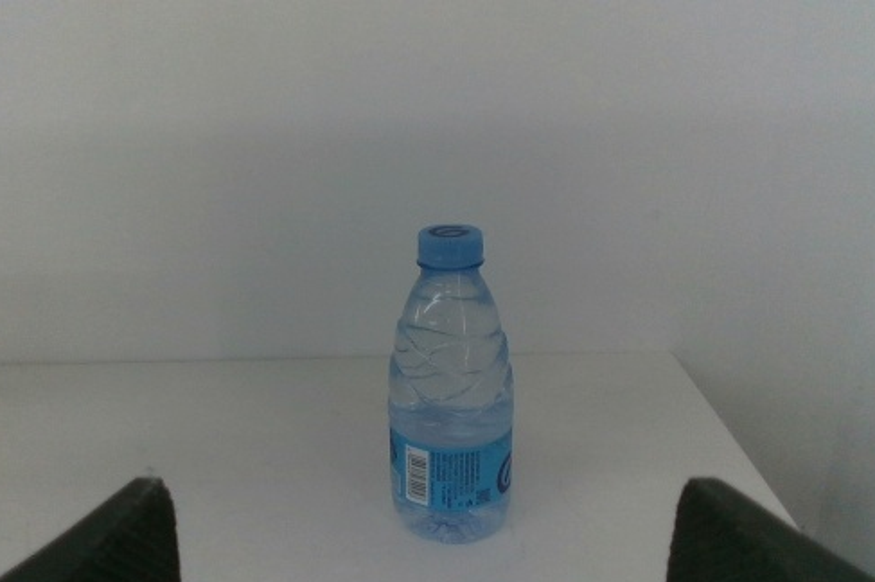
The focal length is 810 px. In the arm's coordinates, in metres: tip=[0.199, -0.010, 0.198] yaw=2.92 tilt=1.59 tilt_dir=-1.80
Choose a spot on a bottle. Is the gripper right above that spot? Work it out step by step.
Bottle: pixel (450, 370)
Spot straight below the gripper: below the picture
Offset right in the picture ≈ 0.025 m
Offset up in the picture ≈ 0.263 m
Picture right, in the arm's axes = (cos(yaw), sin(yaw)) = (cos(2.92), sin(2.92)) = (-0.976, 0.220)
Picture up, in the arm's axes = (-sin(yaw), cos(yaw)) = (-0.220, -0.976)
Move = offset right × picture right + offset up × picture up = 0.025 × (-0.976, 0.220) + 0.263 × (-0.220, -0.976) = (-0.082, -0.251) m
Target = tip + move = (0.199, -0.010) + (-0.082, -0.251) = (0.117, -0.261) m
Distance to move = √((-0.082)² + (-0.251)²) = 0.264 m
Lined up (within 0.02 m)? 0.264 ≥ 0.02, so no
